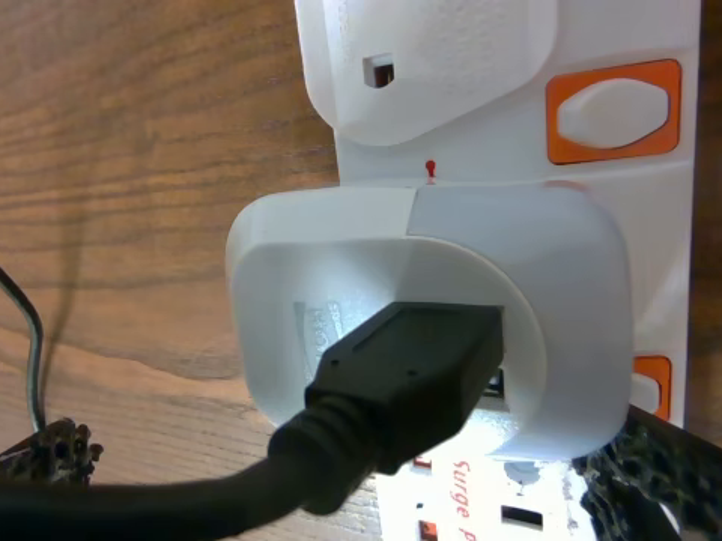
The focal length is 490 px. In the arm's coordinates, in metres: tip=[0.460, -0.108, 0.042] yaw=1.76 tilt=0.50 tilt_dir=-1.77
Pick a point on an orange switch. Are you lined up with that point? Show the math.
Orange switch: pixel (609, 111)
Spot straight below the gripper: (397, 346)
Error right in the image ≈ 0.045 m
Error up in the image ≈ 0.063 m
Image right, in the arm's axes = (cos(yaw), sin(yaw)) = (cos(1.76), sin(1.76)) = (-0.188, 0.982)
Image up, in the arm's axes = (-sin(yaw), cos(yaw)) = (-0.982, -0.188)
Move = error right * image right + error up * image up = 0.045 * (-0.188, 0.982) + 0.063 * (-0.982, -0.188) = (-0.070, 0.032) m
New position = tip + move = (0.460, -0.108) + (-0.070, 0.032) = (0.390, -0.076) m
Distance to move = sqrt((-0.070)^2 + 0.032^2) = 0.077 m
Lined up (within 0.02 m)? 0.077 >= 0.02, so no
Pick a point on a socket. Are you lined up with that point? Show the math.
Socket: pixel (617, 47)
Spot straight below the gripper: (397, 346)
Error right in the image ≈ 0.045 m
Error up in the image ≈ 0.073 m
Image right, in the arm's axes = (cos(yaw), sin(yaw)) = (cos(1.76), sin(1.76)) = (-0.188, 0.982)
Image up, in the arm's axes = (-sin(yaw), cos(yaw)) = (-0.982, -0.188)
Move = error right * image right + error up * image up = 0.045 * (-0.188, 0.982) + 0.073 * (-0.982, -0.188) = (-0.080, 0.030) m
New position = tip + move = (0.460, -0.108) + (-0.080, 0.030) = (0.380, -0.078) m
Distance to move = sqrt((-0.080)^2 + 0.030^2) = 0.085 m
Lined up (within 0.02 m)? 0.085 >= 0.02, so no
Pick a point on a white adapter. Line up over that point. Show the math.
White adapter: pixel (436, 286)
Spot straight below the gripper: (397, 346)
Error right in the image ≈ 0.024 m
Error up in the image ≈ 0.037 m
Image right, in the arm's axes = (cos(yaw), sin(yaw)) = (cos(1.76), sin(1.76)) = (-0.188, 0.982)
Image up, in the arm's axes = (-sin(yaw), cos(yaw)) = (-0.982, -0.188)
Move = error right * image right + error up * image up = 0.024 * (-0.188, 0.982) + 0.037 * (-0.982, -0.188) = (-0.041, 0.017) m
New position = tip + move = (0.460, -0.108) + (-0.041, 0.017) = (0.419, -0.091) m
Distance to move = sqrt((-0.041)^2 + 0.017^2) = 0.044 m
Lined up already (within 0.02 m)? 0.044 >= 0.02, so no
